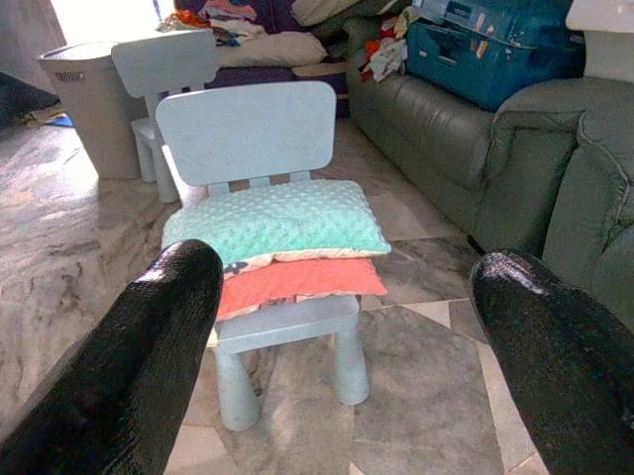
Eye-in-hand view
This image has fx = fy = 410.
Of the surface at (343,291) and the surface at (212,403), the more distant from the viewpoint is the surface at (212,403).
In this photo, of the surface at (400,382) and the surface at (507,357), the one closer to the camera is the surface at (507,357).
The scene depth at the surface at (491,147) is 114.0 cm.
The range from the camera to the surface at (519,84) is 110.4 cm.
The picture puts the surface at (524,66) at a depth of 107.2 cm.
